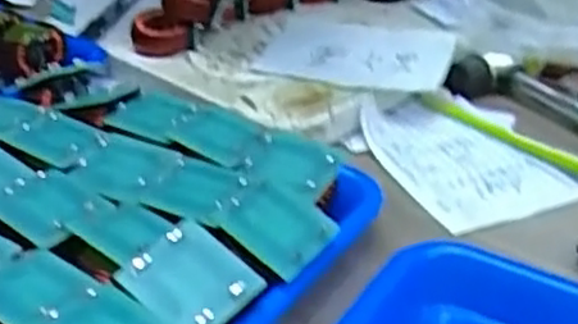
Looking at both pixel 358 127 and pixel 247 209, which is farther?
pixel 358 127

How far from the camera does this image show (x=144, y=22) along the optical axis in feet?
2.033

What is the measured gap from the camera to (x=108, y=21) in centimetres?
73.4

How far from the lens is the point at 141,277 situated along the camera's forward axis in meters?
0.358

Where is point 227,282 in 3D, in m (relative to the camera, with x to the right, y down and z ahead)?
(-0.026, 0.051, 0.356)

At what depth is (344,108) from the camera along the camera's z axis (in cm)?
55.0

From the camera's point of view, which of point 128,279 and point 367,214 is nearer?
point 128,279

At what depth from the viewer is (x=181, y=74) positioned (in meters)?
0.589

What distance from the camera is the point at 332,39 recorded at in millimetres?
628

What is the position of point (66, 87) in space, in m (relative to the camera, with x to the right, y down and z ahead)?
(-0.142, -0.047, 0.517)

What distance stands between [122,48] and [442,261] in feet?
1.060

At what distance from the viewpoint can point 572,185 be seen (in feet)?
1.680

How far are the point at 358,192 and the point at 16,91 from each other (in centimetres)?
23.3

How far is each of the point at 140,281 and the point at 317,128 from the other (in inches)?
7.95

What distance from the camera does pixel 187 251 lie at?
14.48 inches

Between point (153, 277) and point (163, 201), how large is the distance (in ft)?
0.202

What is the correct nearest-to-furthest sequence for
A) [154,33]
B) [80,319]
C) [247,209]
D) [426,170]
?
[80,319], [247,209], [426,170], [154,33]

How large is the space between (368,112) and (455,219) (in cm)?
11.1

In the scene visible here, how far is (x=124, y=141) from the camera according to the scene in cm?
46.5

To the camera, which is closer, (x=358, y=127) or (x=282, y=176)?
(x=282, y=176)

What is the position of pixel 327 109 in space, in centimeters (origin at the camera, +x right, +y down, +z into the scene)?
(2.4, -3.4, 54.1)

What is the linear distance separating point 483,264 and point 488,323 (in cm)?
2.7

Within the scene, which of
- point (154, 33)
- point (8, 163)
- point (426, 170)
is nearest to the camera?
point (8, 163)
